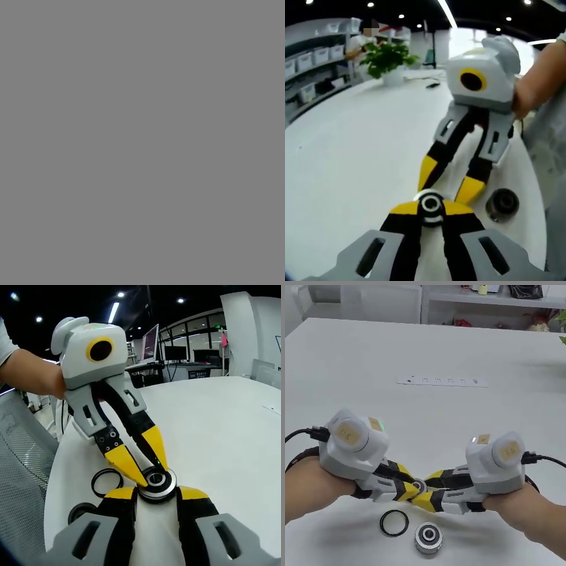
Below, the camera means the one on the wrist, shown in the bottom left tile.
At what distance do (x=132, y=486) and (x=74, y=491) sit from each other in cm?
8.3

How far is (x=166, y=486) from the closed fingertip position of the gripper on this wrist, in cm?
1.7

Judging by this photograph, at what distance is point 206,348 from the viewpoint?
2.388 meters

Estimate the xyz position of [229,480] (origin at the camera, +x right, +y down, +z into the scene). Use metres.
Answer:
(0.101, 0.064, 0.107)

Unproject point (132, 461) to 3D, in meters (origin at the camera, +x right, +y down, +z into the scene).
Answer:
(-0.008, 0.033, 0.112)

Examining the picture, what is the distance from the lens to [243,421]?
0.659 ft

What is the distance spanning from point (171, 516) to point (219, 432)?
0.164 metres

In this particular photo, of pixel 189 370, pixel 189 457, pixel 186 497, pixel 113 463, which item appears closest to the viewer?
pixel 186 497

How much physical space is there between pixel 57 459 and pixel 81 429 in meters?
0.149

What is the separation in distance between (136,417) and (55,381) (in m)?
0.125

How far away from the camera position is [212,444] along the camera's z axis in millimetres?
167

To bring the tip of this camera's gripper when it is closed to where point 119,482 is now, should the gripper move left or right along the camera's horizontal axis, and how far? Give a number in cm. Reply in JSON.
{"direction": "left", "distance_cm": 4.4}

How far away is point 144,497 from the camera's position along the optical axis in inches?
4.36

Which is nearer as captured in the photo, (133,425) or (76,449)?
(133,425)

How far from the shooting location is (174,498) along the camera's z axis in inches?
4.30

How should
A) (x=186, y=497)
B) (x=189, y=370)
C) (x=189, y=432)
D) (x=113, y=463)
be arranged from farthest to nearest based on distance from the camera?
1. (x=189, y=370)
2. (x=189, y=432)
3. (x=113, y=463)
4. (x=186, y=497)

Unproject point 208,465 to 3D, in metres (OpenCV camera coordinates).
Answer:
(0.086, 0.051, 0.136)

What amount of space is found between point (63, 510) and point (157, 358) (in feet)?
2.446

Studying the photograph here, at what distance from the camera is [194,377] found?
5.654 feet

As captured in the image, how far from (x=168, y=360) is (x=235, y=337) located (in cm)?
140.4

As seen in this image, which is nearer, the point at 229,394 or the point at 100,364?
the point at 100,364

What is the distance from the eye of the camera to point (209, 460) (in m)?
0.141

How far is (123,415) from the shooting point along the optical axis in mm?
148

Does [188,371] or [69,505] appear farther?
[188,371]

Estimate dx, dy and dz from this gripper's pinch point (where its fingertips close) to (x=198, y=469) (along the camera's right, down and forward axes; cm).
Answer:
(5.4, -1.1, 1.2)

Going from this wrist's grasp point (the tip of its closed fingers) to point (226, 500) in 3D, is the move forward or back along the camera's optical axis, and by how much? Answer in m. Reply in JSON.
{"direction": "back", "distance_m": 0.035}

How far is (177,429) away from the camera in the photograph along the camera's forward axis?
0.221 meters
